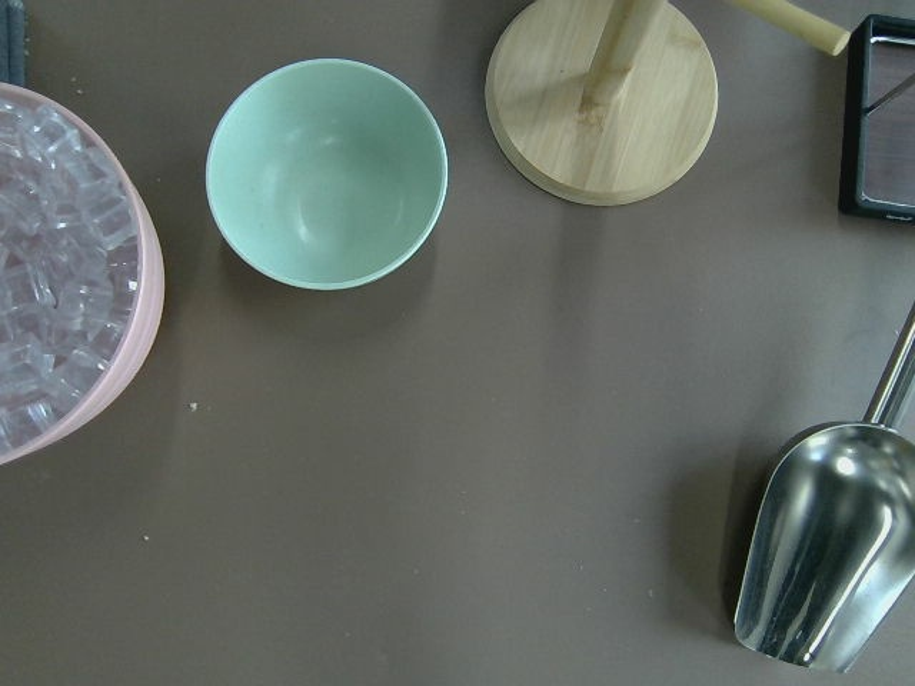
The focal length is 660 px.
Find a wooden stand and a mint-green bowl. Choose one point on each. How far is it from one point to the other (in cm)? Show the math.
Wooden stand: pixel (602, 86), depth ~ 40.3 cm
Mint-green bowl: pixel (329, 160), depth ~ 41.3 cm
Offset across the image ~ 17.4 cm
Depth offset = 41.3 - 40.3 = 1.0 cm
Distance = sqrt(offset across the image**2 + depth offset**2) = sqrt(17.4**2 + 1.0**2) = 17.4 cm
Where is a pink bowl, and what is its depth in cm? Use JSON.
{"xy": [140, 329], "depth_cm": 33.0}
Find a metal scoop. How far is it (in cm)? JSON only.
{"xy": [831, 563], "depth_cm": 37.7}
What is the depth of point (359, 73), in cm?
37.9
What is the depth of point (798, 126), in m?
0.44
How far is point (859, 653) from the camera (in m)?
0.39
